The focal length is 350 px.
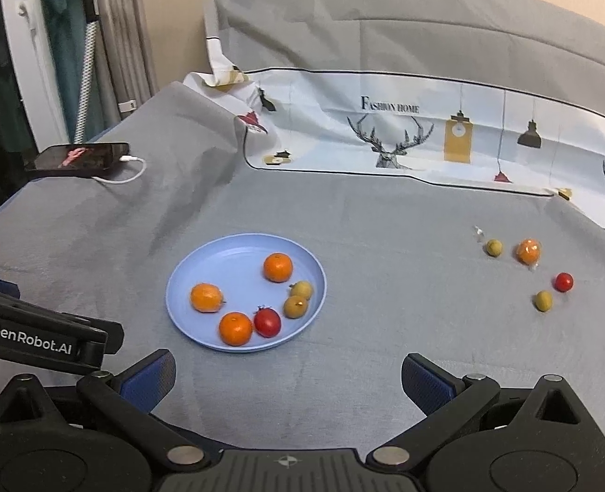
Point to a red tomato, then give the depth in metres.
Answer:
[267, 322], 0.377 metres

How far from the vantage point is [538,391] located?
0.235 ft

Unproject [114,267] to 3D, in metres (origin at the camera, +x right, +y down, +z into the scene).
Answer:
(-0.235, 0.024, 0.391)

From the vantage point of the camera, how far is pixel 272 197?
24.54 inches

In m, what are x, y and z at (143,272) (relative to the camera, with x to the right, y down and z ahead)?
(-0.212, 0.033, 0.431)

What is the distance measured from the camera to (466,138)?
2.231 ft

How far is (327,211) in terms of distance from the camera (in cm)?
58.6

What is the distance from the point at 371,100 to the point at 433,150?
0.17m

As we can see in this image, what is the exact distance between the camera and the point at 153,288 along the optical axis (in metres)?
0.43

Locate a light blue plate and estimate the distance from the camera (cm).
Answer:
(199, 267), 46.3 cm

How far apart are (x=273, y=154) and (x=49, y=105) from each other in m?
0.83

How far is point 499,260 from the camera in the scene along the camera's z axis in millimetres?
482

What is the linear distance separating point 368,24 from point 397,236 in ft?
1.54

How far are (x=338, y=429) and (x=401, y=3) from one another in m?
0.77

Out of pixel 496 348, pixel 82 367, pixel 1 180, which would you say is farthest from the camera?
pixel 1 180

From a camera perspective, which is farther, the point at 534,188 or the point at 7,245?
the point at 534,188

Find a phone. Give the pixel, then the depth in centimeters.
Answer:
[80,157], 40.9 centimeters

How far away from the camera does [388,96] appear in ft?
2.26

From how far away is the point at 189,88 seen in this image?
0.55m

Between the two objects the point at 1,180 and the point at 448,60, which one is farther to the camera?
the point at 1,180
